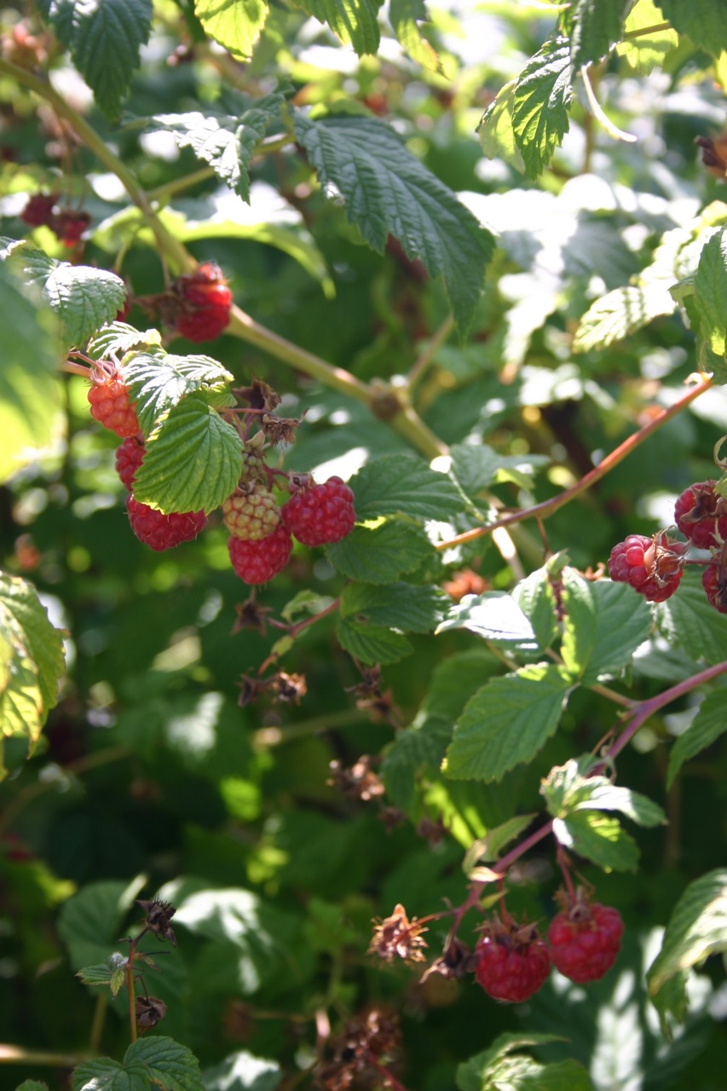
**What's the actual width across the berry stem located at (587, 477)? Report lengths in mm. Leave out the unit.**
3

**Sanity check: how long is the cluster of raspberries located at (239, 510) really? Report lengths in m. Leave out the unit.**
0.063

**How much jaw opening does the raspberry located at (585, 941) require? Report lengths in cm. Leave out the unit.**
1.9

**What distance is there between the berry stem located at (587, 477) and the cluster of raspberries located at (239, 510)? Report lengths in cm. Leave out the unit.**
9.4

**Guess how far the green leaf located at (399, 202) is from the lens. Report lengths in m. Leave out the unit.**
0.381

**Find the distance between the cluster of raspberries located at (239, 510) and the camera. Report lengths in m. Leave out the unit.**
0.330

